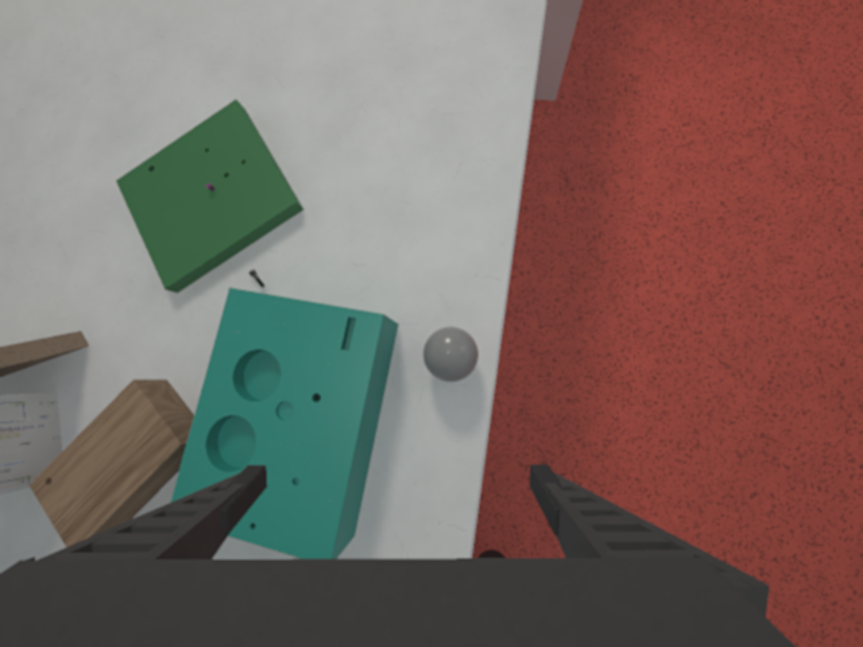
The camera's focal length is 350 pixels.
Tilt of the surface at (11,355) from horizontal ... 90°
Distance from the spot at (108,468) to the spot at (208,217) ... 23 cm
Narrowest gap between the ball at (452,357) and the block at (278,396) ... 3 cm
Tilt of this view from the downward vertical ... 12°
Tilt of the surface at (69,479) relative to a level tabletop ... 0°
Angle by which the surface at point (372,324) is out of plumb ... 89°
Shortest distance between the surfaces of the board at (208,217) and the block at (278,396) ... 6 cm
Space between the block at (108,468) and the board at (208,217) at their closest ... 8 cm
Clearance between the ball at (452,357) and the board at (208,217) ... 18 cm
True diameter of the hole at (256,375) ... 4 cm
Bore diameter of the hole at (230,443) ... 4 cm
